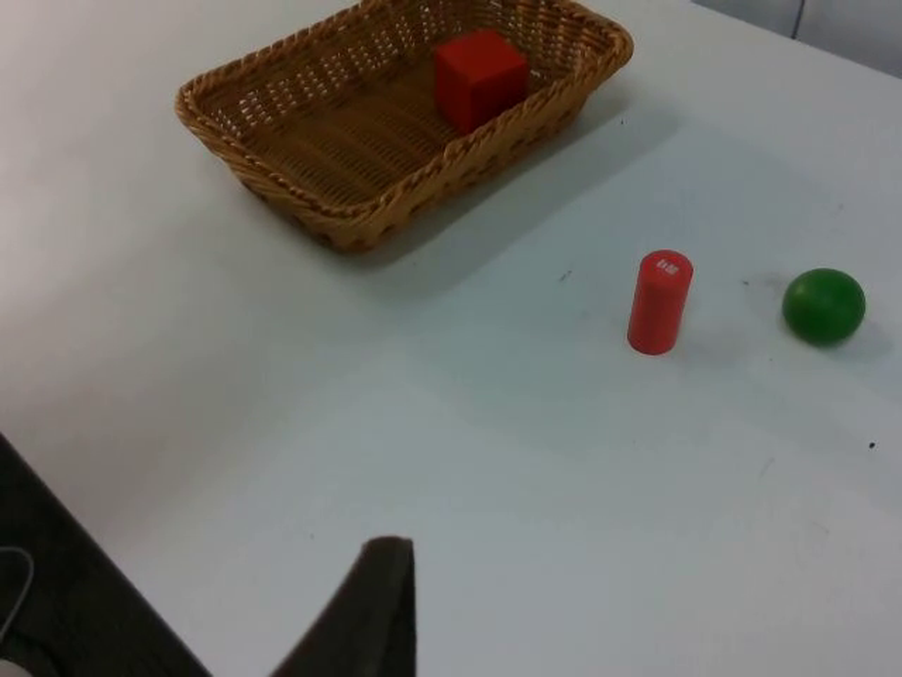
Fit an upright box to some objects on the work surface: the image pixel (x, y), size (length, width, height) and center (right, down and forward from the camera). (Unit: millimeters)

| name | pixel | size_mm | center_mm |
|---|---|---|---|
| red cylinder | [664, 275] | [28, 26, 59] | [117, -17, 490] |
| green ball | [823, 306] | [40, 32, 39] | [210, -12, 496] |

